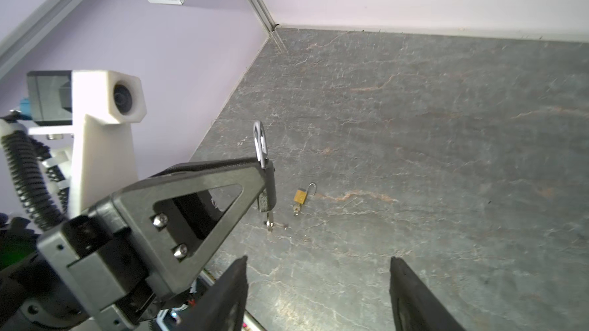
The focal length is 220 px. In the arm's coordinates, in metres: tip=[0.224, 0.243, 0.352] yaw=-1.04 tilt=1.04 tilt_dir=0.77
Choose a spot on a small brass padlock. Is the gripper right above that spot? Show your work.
Small brass padlock: pixel (301, 196)
Where the gripper would land: (391, 278)
Gap right in the picture ≈ -0.165 m
Gap up in the picture ≈ 0.149 m
Picture right, in the arm's axes = (cos(yaw), sin(yaw)) = (cos(-1.04), sin(-1.04)) = (0.506, -0.862)
Picture up, in the arm's axes = (-sin(yaw), cos(yaw)) = (0.862, 0.506)
Move = gap right × picture right + gap up × picture up = -0.165 × (0.506, -0.862) + 0.149 × (0.862, 0.506) = (0.045, 0.218) m
Goal = tip + move = (0.224, 0.243) + (0.045, 0.218) = (0.269, 0.461) m
Length of the move = √(0.045² + 0.218²) = 0.223 m
Lined up (within 0.02 m)? 0.223 ≥ 0.02, so no
